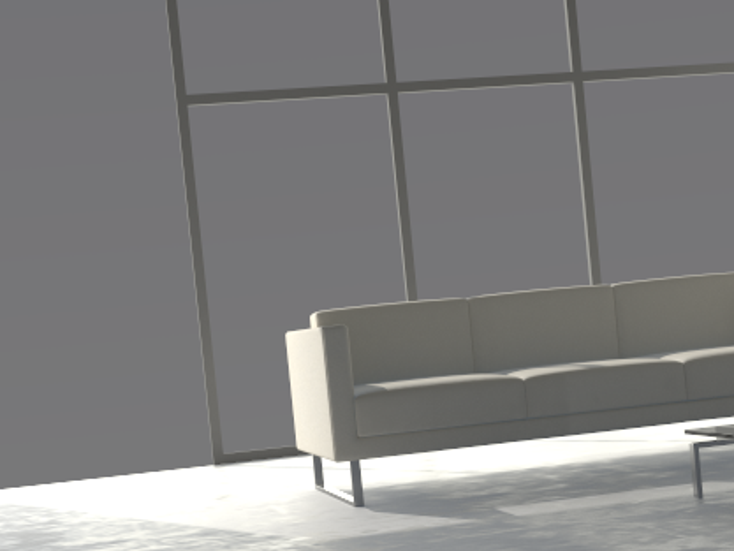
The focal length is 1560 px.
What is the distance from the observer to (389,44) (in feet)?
25.4

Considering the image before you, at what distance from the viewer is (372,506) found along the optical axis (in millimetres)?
4996

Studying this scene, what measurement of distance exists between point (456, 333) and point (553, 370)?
2.00 ft

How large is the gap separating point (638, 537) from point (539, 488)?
132 centimetres

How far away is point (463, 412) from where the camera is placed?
200 inches

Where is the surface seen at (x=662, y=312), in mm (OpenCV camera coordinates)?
(1118, 140, 5870)

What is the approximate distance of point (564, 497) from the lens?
4.70 meters

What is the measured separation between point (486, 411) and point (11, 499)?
255cm

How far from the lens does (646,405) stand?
5.22 m

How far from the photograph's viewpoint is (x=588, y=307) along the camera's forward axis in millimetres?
5815

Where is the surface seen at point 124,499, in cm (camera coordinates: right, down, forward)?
(-96, 88, 615)

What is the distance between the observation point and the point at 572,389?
515 cm

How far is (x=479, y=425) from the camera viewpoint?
5108 mm

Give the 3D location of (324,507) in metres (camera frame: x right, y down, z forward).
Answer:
(-0.14, 0.76, 5.09)

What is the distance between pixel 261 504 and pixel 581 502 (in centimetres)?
134

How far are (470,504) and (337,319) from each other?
3.63ft

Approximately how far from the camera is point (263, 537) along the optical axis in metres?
4.45

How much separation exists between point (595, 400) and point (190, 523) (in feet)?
4.57
